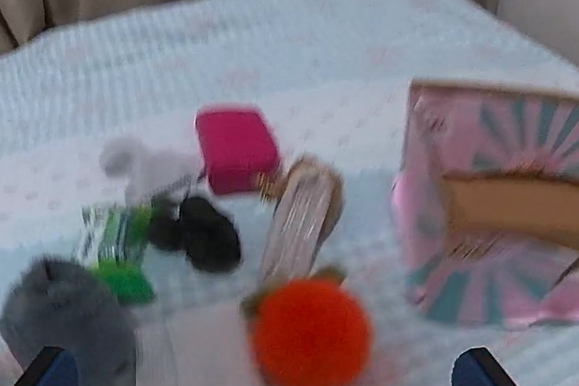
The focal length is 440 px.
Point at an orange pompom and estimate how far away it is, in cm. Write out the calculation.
Position in the image: (311, 333)
Endpoints: (252, 336), (371, 336)
Apparent size = 371 − 252 = 119 px
Physical size ≈ 7.4 cm
Depth = focal length × physical size / apparent size = 440 × 7.4 / 119 = 27.4 cm
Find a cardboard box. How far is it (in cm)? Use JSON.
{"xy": [535, 206], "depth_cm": 35.9}
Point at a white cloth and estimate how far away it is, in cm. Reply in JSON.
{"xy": [198, 379], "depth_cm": 29.5}
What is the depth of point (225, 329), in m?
0.320
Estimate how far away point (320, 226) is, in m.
0.353
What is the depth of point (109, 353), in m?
0.261
